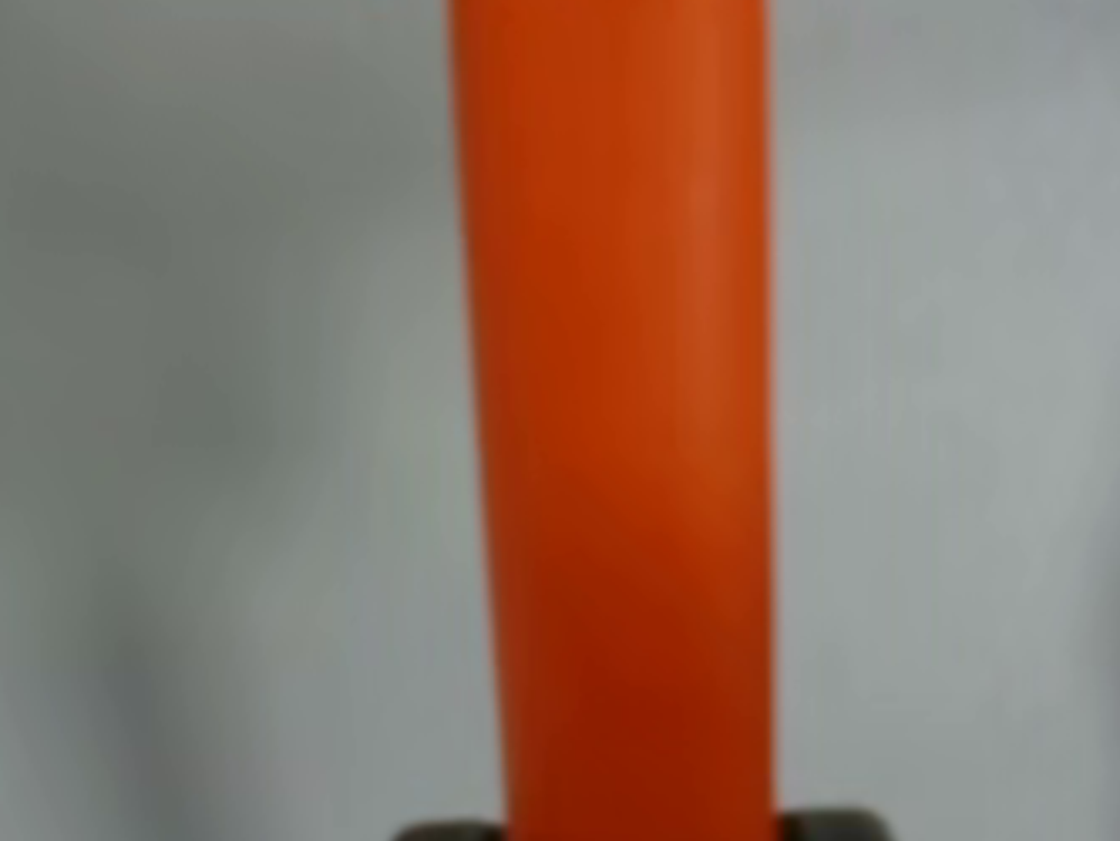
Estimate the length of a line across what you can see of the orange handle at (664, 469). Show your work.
True size: about 1.3 cm
Opposite edges: (486, 473), (769, 467)
Size in the image = sqrt((769 - 486)^2 + (473 - 467)^2) = 283 px
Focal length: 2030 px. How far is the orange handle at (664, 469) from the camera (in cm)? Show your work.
Distance = focal length * true size / size in the image = 2030 * 1.3 / 283 = 9.3 cm
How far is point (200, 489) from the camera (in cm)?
16.7
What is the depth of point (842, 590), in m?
0.172
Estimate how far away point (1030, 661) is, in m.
0.174
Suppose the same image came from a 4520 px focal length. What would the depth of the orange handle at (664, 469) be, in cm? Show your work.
Distance = focal length * true size / size in the image = 4520 * 1.3 / 283 = 20.8 cm
